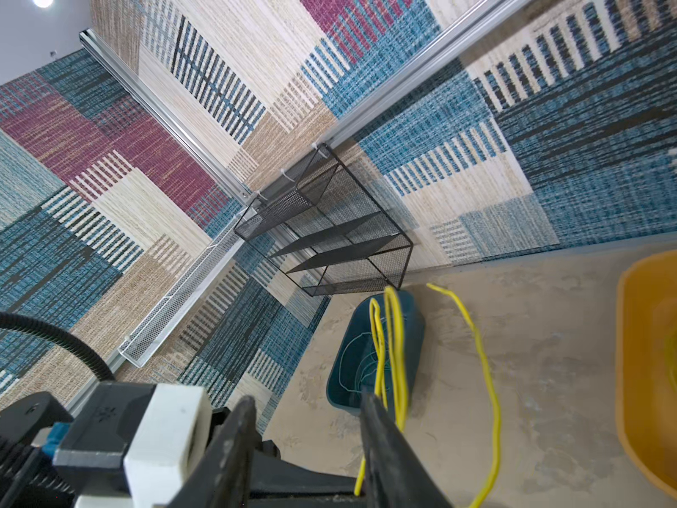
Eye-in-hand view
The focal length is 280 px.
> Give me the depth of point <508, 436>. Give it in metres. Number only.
0.402
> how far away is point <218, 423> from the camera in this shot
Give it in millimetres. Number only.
185
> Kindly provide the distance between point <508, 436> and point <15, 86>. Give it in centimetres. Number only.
110.4
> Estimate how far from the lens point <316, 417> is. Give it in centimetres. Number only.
63.7
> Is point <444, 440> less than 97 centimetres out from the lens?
yep
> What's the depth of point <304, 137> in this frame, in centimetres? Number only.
61.8
